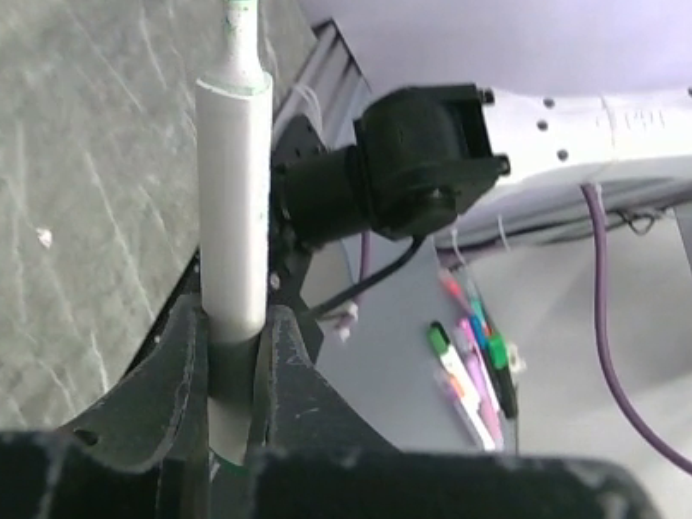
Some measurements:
Need depth of point (189, 358) from the camera.
Approximately 0.103 m.
Tell me the distance from the viewpoint to point (494, 386).
About 0.824 m from the camera.
How far is point (542, 223) from me, looking through this camera?
Close to 0.772 m.
Which one is closer to the lens, point (355, 387) or point (48, 328), in this image?
Point (48, 328) sits closer.
